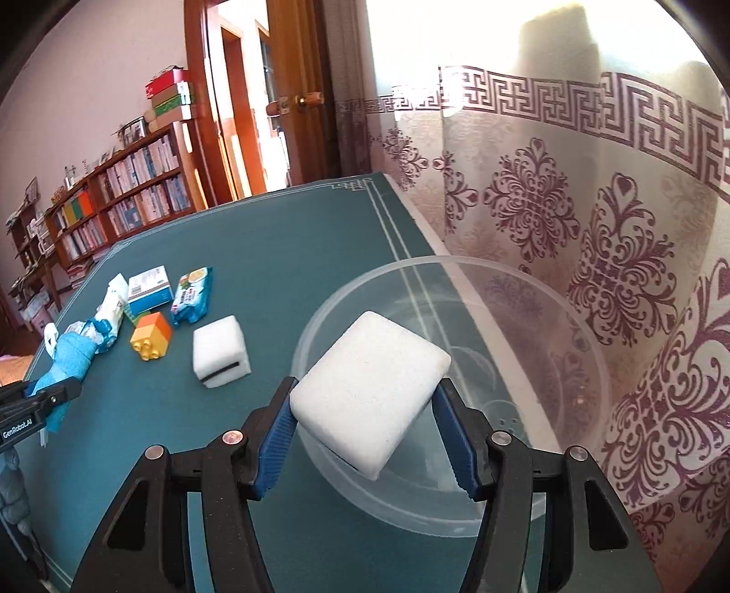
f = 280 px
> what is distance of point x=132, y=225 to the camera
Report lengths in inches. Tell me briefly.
The depth of point x=132, y=225 is 49.7 inches.
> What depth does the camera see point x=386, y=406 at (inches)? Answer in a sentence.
The distance between the camera and point x=386, y=406 comes out to 3.9 inches.
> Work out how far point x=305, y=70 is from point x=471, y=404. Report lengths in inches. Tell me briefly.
As the crow flies, point x=305, y=70 to point x=471, y=404 is 39.4 inches.
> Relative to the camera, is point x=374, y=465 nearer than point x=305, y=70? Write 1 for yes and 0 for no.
1
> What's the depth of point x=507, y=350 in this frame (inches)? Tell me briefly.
Point x=507, y=350 appears at a camera distance of 8.2 inches.
